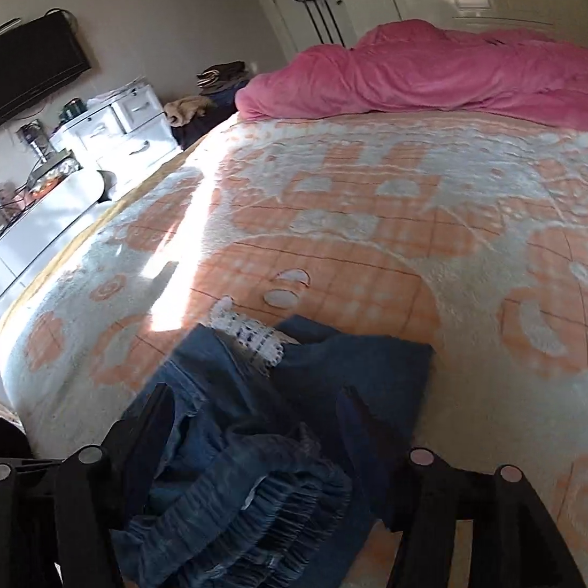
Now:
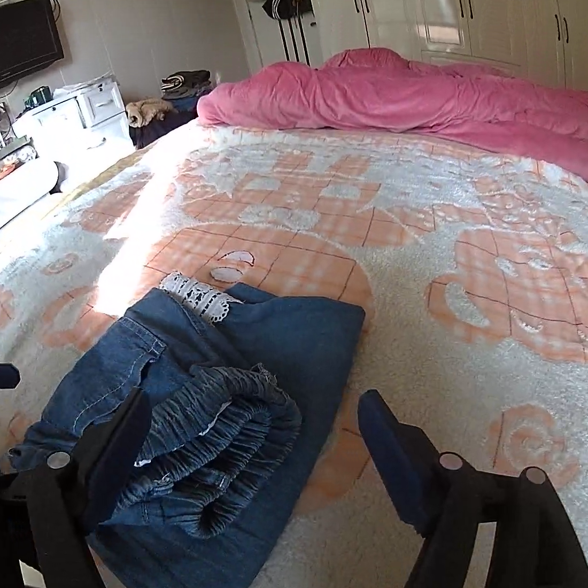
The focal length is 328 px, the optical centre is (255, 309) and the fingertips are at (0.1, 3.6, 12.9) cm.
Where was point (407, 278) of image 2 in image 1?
[477, 297]
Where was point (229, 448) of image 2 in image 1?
[278, 518]
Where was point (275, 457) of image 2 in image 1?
[326, 527]
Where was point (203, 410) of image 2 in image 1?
[237, 489]
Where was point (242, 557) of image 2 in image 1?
out of view
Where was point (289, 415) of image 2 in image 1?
[339, 482]
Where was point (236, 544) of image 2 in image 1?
out of view
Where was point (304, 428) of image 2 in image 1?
[356, 495]
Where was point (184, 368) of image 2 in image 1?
[222, 428]
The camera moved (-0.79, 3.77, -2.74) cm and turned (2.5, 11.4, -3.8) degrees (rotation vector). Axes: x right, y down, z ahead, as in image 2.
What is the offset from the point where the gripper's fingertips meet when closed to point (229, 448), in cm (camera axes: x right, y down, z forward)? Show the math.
Match in image 1: (278, 518)
Lens distortion: too large to triangulate
Depth ≈ 15.8 cm
Right of the camera ≈ -1.4 cm
Down from the camera ≈ 7.2 cm
Offset = (right, down, depth) - fingertips = (-1.4, 7.2, 15.8) - (0.1, 3.6, 12.9) = (-1.5, 3.6, 2.9) cm
Would the fingertips close on that exact spot? no
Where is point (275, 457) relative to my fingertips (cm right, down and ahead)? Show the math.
Match in image 1: (326, 527)
Lens distortion: too large to triangulate
Depth ≈ 16.5 cm
Right of the camera ≈ 1.1 cm
Down from the camera ≈ 8.1 cm
Offset = (right, down, depth) - fingertips = (1.1, 8.1, 16.5) - (0.1, 3.6, 12.9) = (1.0, 4.5, 3.6) cm
Would the fingertips close on that exact spot? no
